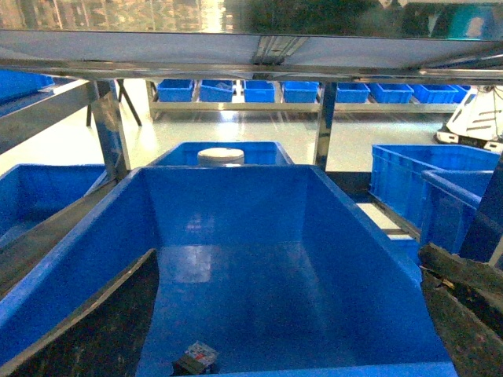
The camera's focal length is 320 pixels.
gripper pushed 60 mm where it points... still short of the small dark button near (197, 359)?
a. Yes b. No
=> a
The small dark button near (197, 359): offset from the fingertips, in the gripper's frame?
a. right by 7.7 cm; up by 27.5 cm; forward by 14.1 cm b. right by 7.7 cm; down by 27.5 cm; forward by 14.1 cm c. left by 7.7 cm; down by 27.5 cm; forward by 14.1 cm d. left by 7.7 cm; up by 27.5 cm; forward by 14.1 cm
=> c
